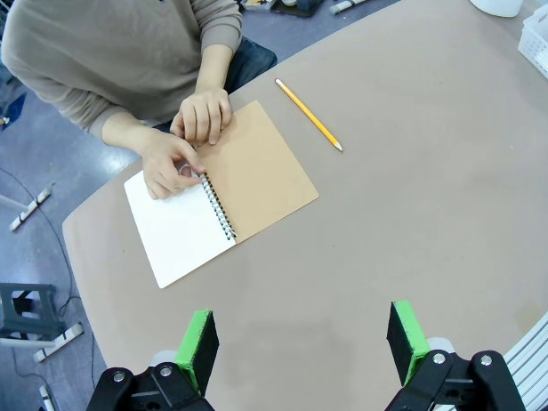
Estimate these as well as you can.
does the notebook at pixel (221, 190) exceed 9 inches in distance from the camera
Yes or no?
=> Yes
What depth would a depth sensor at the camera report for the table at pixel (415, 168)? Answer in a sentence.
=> Its depth is about 17.0 inches.
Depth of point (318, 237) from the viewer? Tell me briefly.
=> 17.2 inches, roughly.
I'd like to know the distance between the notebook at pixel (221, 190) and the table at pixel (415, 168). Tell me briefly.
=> roughly 11.5 inches
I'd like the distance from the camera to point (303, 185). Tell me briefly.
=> Depth: 18.2 inches.
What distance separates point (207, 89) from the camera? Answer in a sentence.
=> It's roughly 20.8 inches from the lens.
